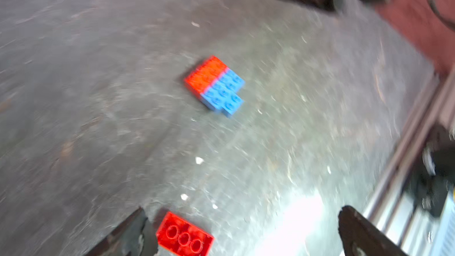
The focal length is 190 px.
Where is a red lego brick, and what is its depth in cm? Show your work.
Position in the image: (181, 237)
Edges: (160, 226), (208, 253)
Apparent span = √((208 − 160)² + (253 − 226)²) = 55 px
Real span ≈ 6.4 cm
Distance = focal length × real span / apparent span = 190 × 6.4 / 55 = 22.1 cm
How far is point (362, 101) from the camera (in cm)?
40.1
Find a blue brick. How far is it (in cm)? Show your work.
Position in the image: (233, 103)
Edges: (224, 114), (238, 96)
Apparent span = √((238 − 224)² + (114 − 96)²) = 23 px
Real span ≈ 3.5 cm
Distance = focal length × real span / apparent span = 190 × 3.5 / 23 = 28.9 cm
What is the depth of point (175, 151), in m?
0.281
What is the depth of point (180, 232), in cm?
23.2
